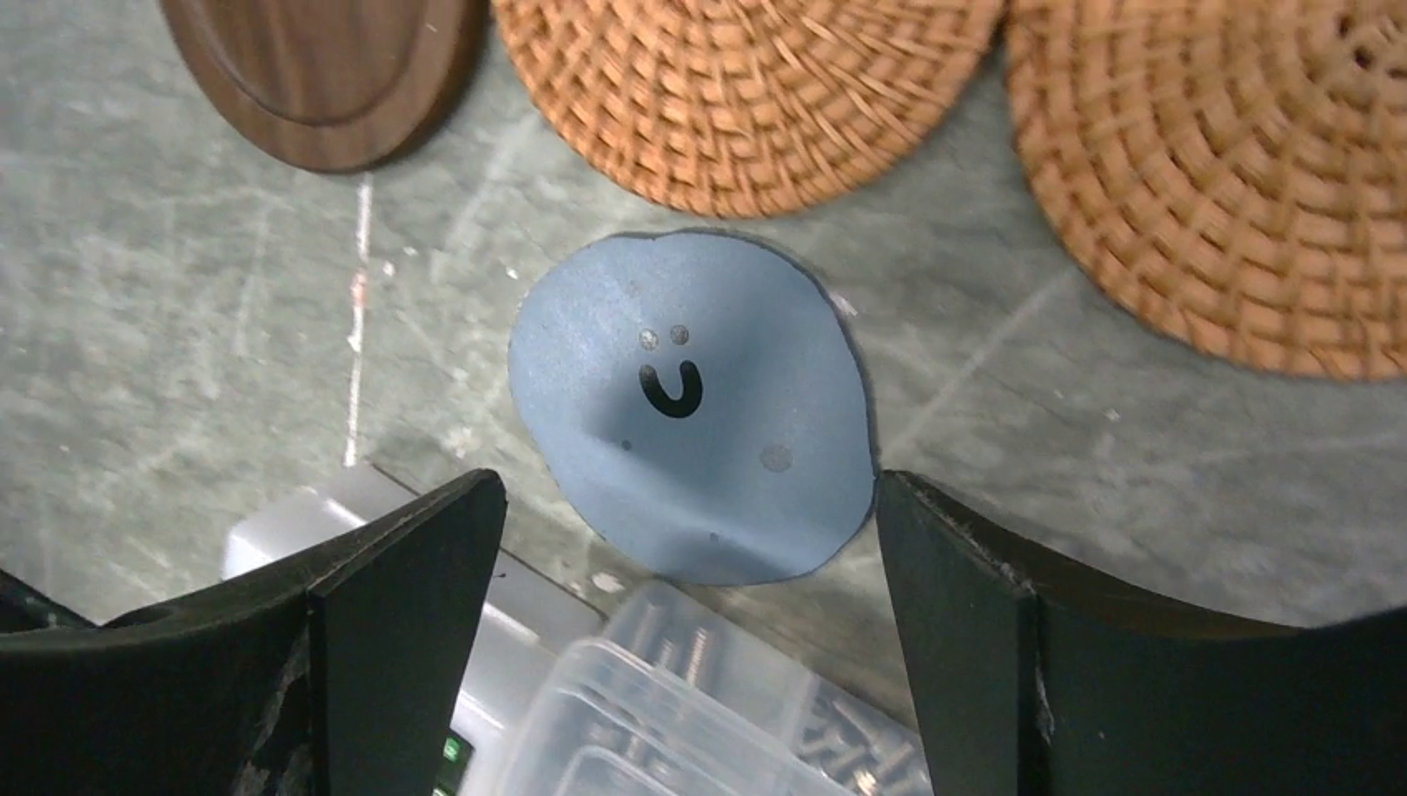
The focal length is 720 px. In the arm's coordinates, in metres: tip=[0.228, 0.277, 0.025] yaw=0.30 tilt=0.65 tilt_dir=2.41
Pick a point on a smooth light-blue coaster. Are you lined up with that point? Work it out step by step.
Smooth light-blue coaster: at (686, 382)
Spot straight below the gripper: (715, 458)
Gap right in the image: about -0.006 m
Gap up in the image: about 0.017 m
Image right, in the arm's axes = (cos(yaw), sin(yaw)) = (cos(0.30), sin(0.30)) = (0.955, 0.296)
Image up, in the arm's axes = (-sin(yaw), cos(yaw)) = (-0.296, 0.955)
Move = gap right * image right + gap up * image up = -0.006 * (0.955, 0.296) + 0.017 * (-0.296, 0.955) = (-0.011, 0.014) m
Target = tip + move = (0.228, 0.277) + (-0.011, 0.014) = (0.217, 0.291) m
Length of the move = sqrt((-0.011)^2 + 0.014^2) = 0.018 m
Lined up (within 0.02 m)? 0.018 < 0.02, so yes
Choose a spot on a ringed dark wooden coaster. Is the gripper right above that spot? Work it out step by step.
Ringed dark wooden coaster: at (334, 75)
Spot straight below the gripper: (715, 458)
Gap right in the image: about -0.088 m
Gap up in the image: about 0.082 m
Image right, in the arm's axes = (cos(yaw), sin(yaw)) = (cos(0.30), sin(0.30)) = (0.955, 0.296)
Image up, in the arm's axes = (-sin(yaw), cos(yaw)) = (-0.296, 0.955)
Move = gap right * image right + gap up * image up = -0.088 * (0.955, 0.296) + 0.082 * (-0.296, 0.955) = (-0.108, 0.052) m
Target = tip + move = (0.228, 0.277) + (-0.108, 0.052) = (0.120, 0.329) m
Length of the move = sqrt((-0.108)^2 + 0.052^2) = 0.120 m
Lined up (within 0.02 m)? 0.120 >= 0.02, so no
